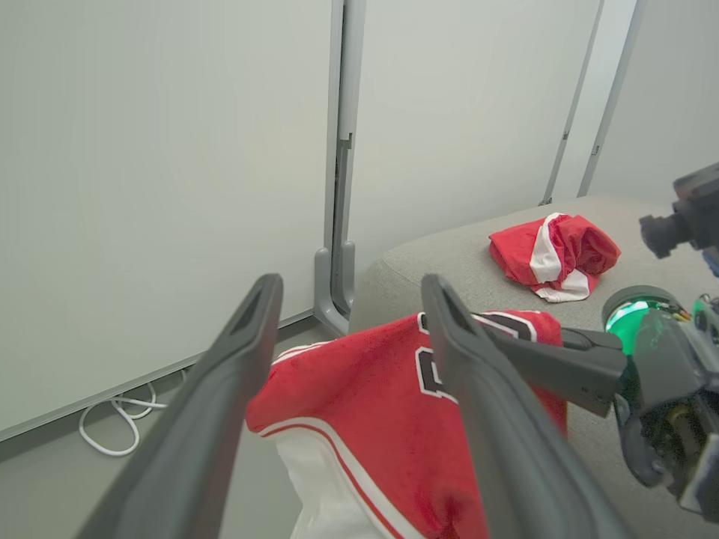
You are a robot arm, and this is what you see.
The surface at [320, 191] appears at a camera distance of 792 millimetres.
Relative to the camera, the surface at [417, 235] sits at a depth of 1080 millimetres.
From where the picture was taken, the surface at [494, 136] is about 1116 millimetres away.
